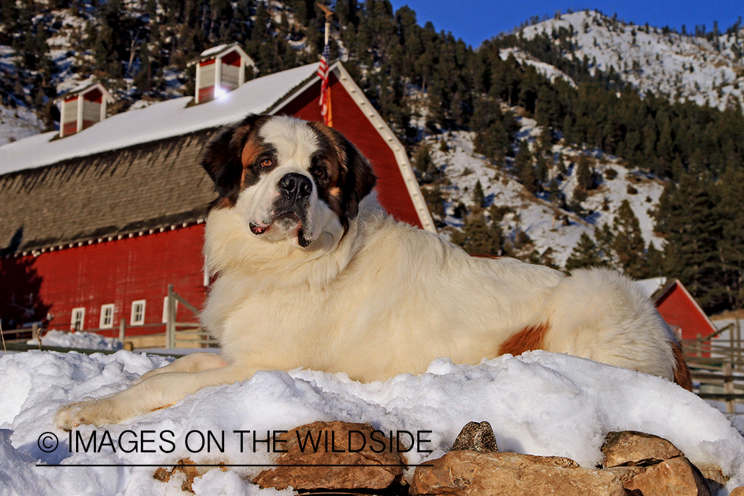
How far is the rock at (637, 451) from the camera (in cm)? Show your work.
Endpoints: (603, 460), (684, 454)
Real size ≈ 33.4 cm
Size in the image = sqrt((684 - 603)^2 + (460 - 454)^2) = 81 px
Focal length ≈ 630 px
Depth = focal length * real size / size in the image = 630 * 33.4 / 81 = 259.8 cm
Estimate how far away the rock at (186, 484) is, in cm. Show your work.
Endpoints: (153, 475), (193, 491)
Real size ≈ 18.2 cm
Size in the image = sqrt((193 - 153)^2 + (491 - 475)^2) = 43 px
Depth = focal length * real size / size in the image = 630 * 18.2 / 43 = 266.7 cm
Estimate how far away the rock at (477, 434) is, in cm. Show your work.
Endpoints: (451, 448), (497, 448)
Real size ≈ 19.3 cm
Size in the image = 497 - 451 = 46 px
Depth = focal length * real size / size in the image = 630 * 19.3 / 46 = 264.3 cm
